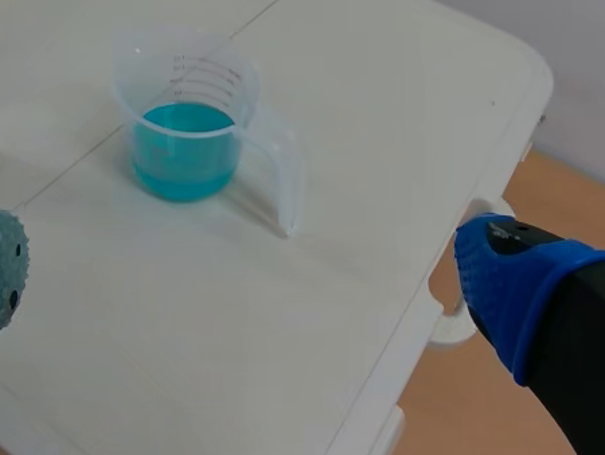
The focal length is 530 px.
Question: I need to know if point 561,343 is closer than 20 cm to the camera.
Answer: yes

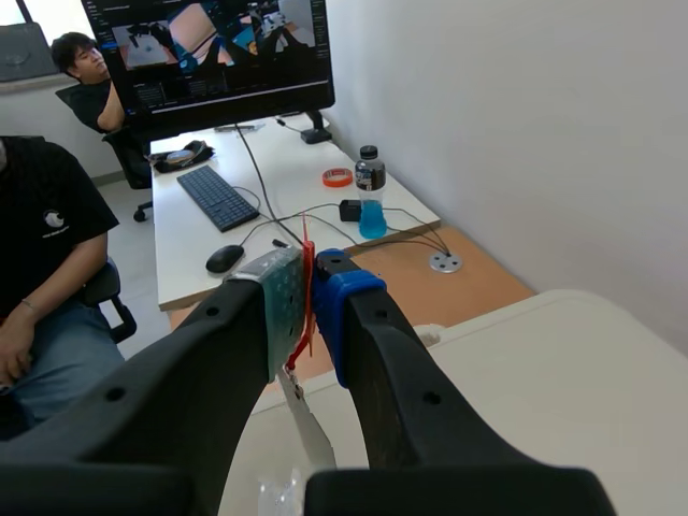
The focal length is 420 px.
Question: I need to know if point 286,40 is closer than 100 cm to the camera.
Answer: no

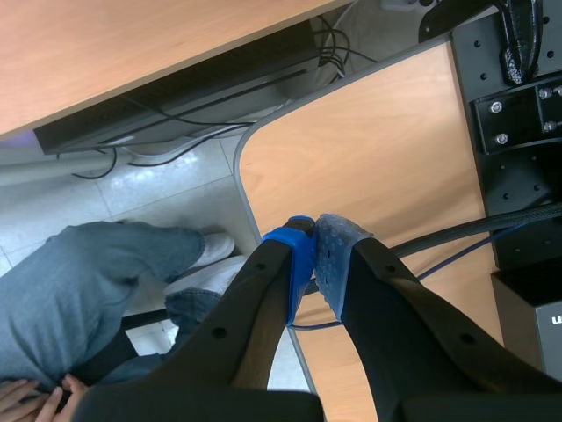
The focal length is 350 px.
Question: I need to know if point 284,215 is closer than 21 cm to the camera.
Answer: no

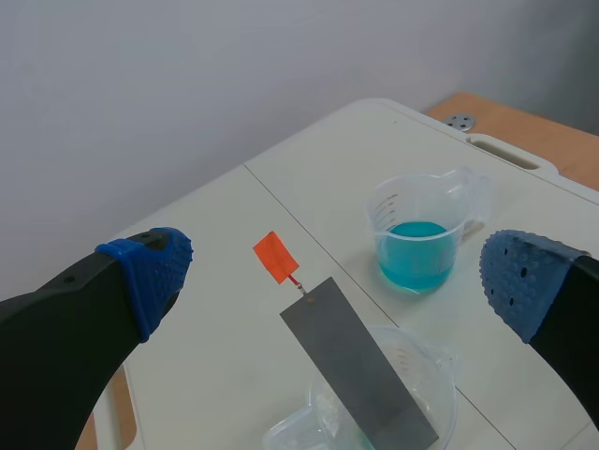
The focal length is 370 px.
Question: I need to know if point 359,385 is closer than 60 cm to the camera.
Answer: yes

